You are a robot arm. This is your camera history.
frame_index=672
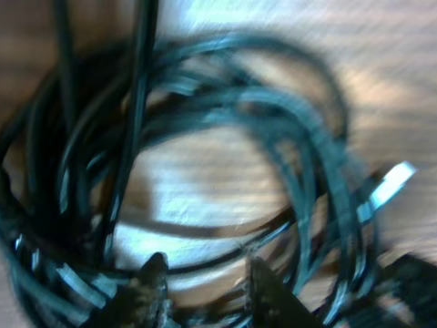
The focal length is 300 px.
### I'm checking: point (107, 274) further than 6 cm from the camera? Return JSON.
{"estimate": true}

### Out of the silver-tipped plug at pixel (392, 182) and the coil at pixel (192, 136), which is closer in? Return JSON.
{"estimate": "coil"}

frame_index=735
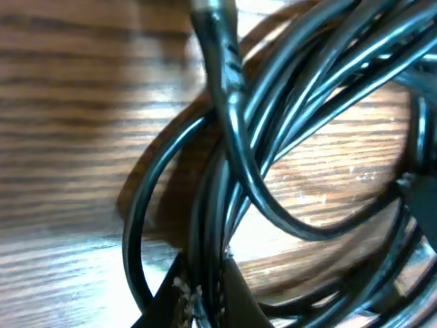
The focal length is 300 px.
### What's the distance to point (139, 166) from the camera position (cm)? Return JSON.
{"estimate_cm": 7.9}

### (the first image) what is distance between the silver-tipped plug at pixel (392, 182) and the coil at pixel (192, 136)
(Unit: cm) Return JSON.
{"estimate_cm": 9.7}

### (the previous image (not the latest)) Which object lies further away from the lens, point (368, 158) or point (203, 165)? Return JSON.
{"estimate": "point (368, 158)"}

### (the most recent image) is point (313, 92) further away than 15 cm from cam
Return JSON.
{"estimate": false}

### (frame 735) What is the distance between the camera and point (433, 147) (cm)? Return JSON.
{"estimate_cm": 10.9}

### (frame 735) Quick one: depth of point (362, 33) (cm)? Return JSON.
{"estimate_cm": 7.7}

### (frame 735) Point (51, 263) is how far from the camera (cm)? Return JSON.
{"estimate_cm": 8.5}

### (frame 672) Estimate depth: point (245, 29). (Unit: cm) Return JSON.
{"estimate_cm": 8.9}

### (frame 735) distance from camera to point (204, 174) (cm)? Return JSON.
{"estimate_cm": 8.4}

